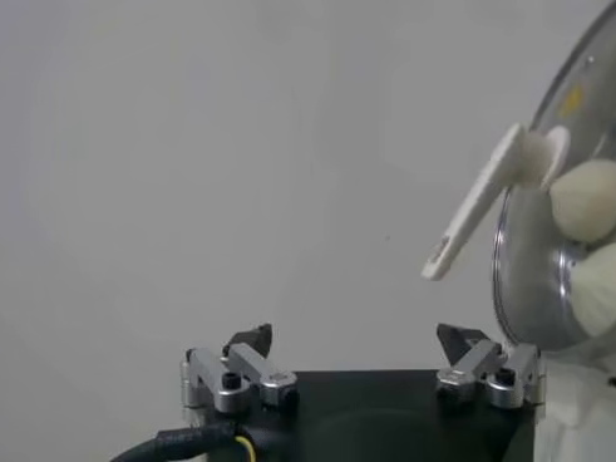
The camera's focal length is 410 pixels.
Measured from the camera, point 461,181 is 591 mm away.
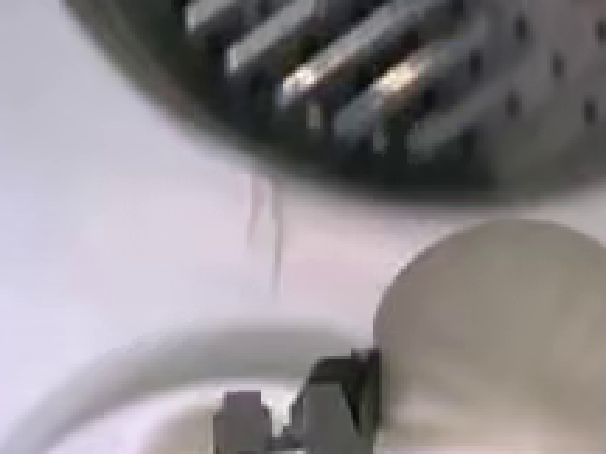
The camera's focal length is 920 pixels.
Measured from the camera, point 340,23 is 371 mm away.
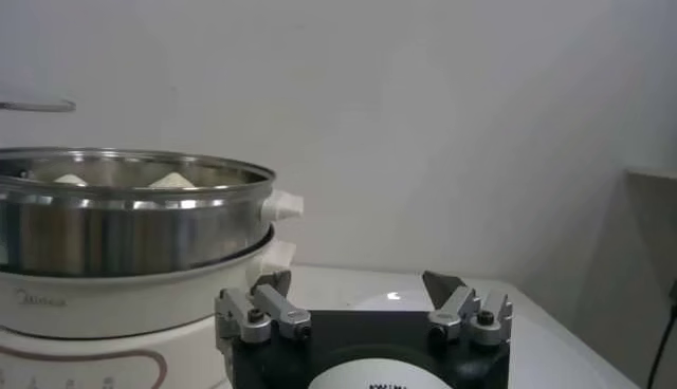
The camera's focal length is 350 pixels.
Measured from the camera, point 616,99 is 712 mm away.
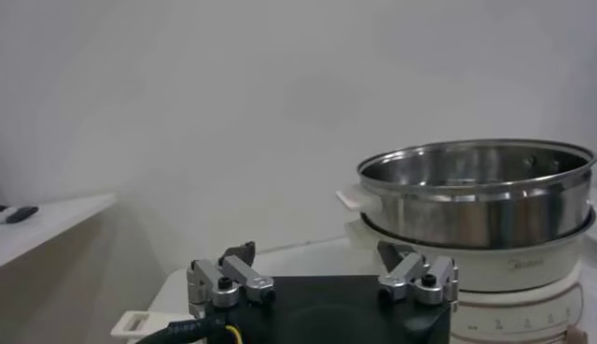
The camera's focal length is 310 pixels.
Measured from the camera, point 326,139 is 708 mm away.
